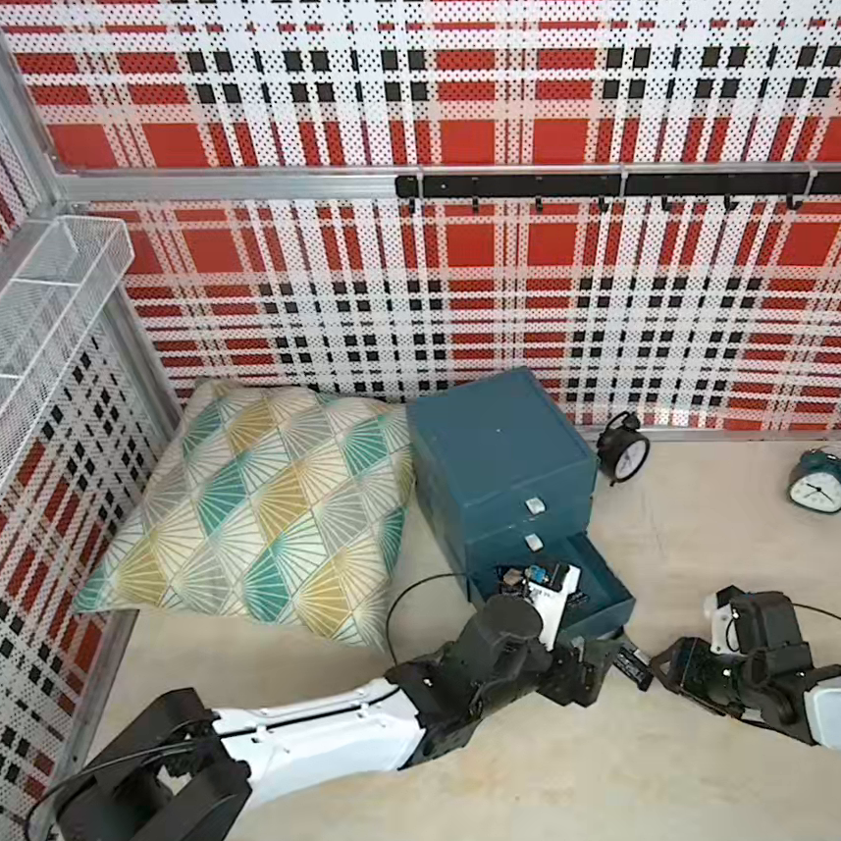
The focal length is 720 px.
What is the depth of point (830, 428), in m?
1.271
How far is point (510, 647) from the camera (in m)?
0.633
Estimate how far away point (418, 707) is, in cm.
61.2
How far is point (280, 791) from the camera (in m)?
0.498
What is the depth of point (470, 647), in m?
0.639
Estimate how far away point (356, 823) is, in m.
0.839
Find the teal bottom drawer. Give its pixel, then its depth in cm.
(600, 597), 102.2 cm
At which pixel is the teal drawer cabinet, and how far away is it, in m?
(505, 481), 0.874 m
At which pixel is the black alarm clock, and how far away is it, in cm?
(622, 449), 112.1 cm
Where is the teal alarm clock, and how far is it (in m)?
(820, 481), 1.104 m
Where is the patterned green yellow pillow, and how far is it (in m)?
(275, 501), 0.944 m
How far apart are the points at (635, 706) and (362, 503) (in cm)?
44.8
